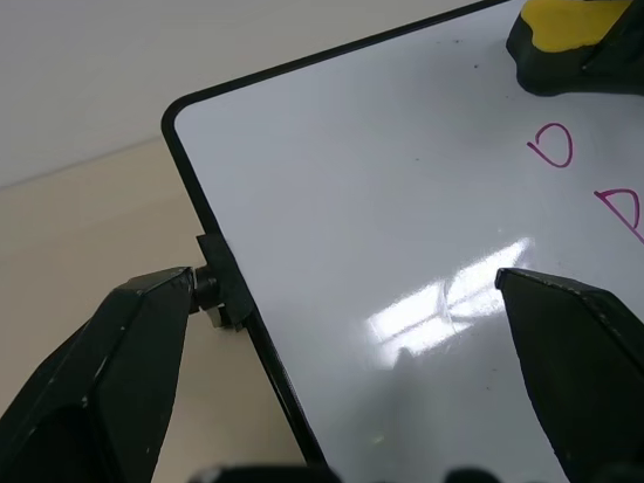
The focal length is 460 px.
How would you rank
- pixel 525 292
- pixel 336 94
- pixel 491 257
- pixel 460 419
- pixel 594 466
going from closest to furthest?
pixel 594 466
pixel 525 292
pixel 460 419
pixel 491 257
pixel 336 94

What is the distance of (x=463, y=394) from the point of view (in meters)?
0.143

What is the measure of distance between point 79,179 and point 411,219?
0.329m

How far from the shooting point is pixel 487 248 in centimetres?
16.3

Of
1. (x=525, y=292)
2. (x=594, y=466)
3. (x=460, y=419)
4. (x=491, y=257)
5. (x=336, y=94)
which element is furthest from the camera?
(x=336, y=94)

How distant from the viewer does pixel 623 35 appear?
171 millimetres

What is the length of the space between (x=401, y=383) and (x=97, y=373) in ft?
0.335

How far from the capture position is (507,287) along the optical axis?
0.105m

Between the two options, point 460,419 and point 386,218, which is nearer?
point 460,419

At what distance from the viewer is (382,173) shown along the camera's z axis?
0.174m

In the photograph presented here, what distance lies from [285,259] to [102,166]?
30.2 cm

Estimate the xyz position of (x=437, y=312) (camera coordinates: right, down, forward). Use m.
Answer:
(0.038, 0.024, 0.153)

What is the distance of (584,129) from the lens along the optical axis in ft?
0.618

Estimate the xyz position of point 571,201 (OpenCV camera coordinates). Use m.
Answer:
(0.093, -0.015, 0.173)

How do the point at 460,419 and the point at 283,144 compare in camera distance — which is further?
the point at 283,144

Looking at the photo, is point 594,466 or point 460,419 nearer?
point 594,466

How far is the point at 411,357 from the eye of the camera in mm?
147

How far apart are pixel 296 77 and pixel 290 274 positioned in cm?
8.6

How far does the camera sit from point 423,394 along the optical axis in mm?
142

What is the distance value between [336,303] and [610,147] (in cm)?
12.9

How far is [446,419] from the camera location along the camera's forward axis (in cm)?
14.0

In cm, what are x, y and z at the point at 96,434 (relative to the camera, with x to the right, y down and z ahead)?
(-3.0, 2.6, 6.0)

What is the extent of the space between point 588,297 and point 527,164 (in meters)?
0.114
